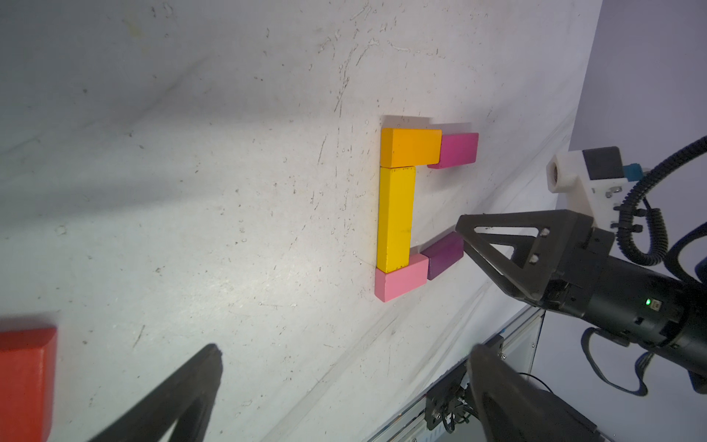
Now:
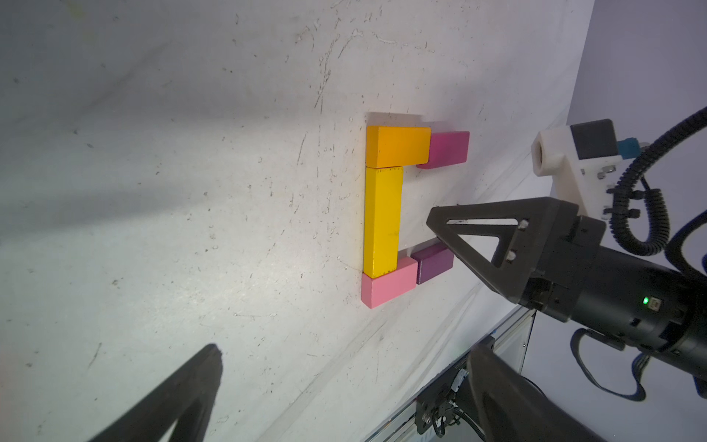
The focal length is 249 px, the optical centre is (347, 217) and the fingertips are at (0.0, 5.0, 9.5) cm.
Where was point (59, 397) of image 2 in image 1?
[108, 372]
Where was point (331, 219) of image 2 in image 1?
[348, 216]
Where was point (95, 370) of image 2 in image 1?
[139, 350]
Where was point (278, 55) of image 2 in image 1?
[303, 64]
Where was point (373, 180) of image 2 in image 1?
[388, 179]
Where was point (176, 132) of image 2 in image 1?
[213, 134]
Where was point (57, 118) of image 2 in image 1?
[116, 122]
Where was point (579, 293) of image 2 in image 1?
[591, 294]
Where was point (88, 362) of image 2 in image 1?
[133, 342]
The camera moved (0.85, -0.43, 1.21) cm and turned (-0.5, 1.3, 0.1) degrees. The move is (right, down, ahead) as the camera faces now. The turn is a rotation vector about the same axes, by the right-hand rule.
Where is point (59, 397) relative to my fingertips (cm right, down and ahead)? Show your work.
In image 1: (108, 372)
Lens distortion: small
Without the rotation = (108, 372) rotated by (0.5, -1.3, -0.1) degrees = (99, 373)
Parallax in x = 99 − 59 = 40 px
Pixels from centre = 99 − 347 = -248 px
Depth = (focal length × move right − pixels from centre × move ahead) ÷ parallax = (249 × 0.85 − (-248) × 1.21) ÷ 40 = (211.65 − (-300.08)) ÷ 40 = 511.73 ÷ 40 = 12.8 cm
Right of the camera ≈ -14.9 cm
Down from the camera ≈ 8.7 cm
From the fingertips = (right, down, depth) − fingertips = (-14.9, 8.7, 12.8) − (0.0, 5.0, 9.5) = (-14.9, 3.7, 3.3) cm
Between the fingers? no
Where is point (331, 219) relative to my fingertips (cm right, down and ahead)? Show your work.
In image 1: (348, 216)
Lens distortion: small
Without the rotation = (348, 216) rotated by (0.5, -1.3, -0.1) degrees = (342, 214)
Parallax in x = 342 − 331 = 11 px
Pixels from centre = 342 − 347 = -5 px
Depth = (focal length × move right − pixels from centre × move ahead) ÷ parallax = (249 × 0.85 − (-5) × 1.21) ÷ 11 = (211.65 − (-6.05)) ÷ 11 = 217.7 ÷ 11 = 19.8 cm
Right of the camera = (x − centre x) × depth ÷ focal length = (331 − 347) × 19.8 ÷ 249 = -1.3 cm
Down from the camera = (y − centre y) × depth ÷ focal length = (219 − 217) × 19.8 ÷ 249 = 0.2 cm
From the fingertips = (right, down, depth) − fingertips = (-1.3, 0.2, 19.8) − (0.0, 5.0, 9.5) = (-1.3, -4.8, 10.3) cm
Between the fingers? no
